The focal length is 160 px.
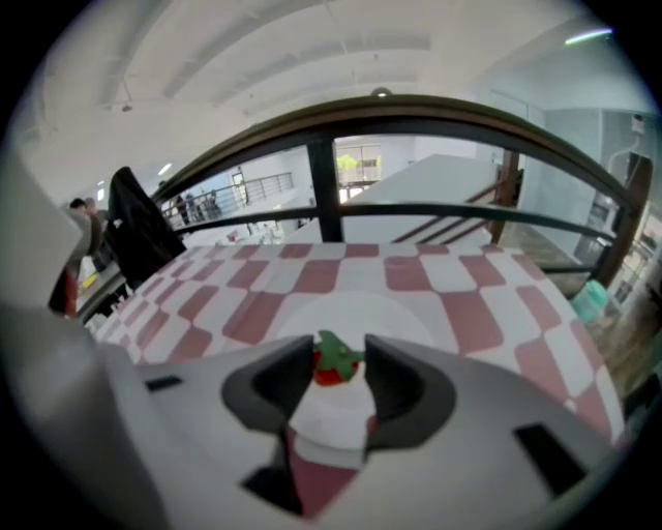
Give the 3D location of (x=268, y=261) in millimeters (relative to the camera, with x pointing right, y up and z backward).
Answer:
(-128, 3, -292)

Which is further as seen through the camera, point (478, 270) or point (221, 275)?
point (221, 275)

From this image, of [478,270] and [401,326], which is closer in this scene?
[401,326]

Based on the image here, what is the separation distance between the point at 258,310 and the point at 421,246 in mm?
290

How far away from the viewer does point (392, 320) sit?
15.1 centimetres

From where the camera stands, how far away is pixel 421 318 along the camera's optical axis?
15.1 centimetres

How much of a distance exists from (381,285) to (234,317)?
201 millimetres

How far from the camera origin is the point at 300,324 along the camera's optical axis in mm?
162

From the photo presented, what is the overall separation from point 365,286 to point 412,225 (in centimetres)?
178.6

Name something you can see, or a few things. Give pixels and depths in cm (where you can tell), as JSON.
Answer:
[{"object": "strawberry", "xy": [333, 365]}, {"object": "plate", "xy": [409, 316], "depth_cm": 15.2}]

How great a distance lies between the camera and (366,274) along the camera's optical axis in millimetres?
223

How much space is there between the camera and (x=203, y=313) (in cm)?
18.9

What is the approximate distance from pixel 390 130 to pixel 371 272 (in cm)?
27.5

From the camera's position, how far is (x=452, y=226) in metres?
1.505

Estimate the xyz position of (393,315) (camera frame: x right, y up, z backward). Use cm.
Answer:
(6.4, -5.6, -15.6)

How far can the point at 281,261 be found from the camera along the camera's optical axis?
0.937ft

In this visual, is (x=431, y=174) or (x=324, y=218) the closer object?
(x=324, y=218)

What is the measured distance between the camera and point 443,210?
31.7 cm
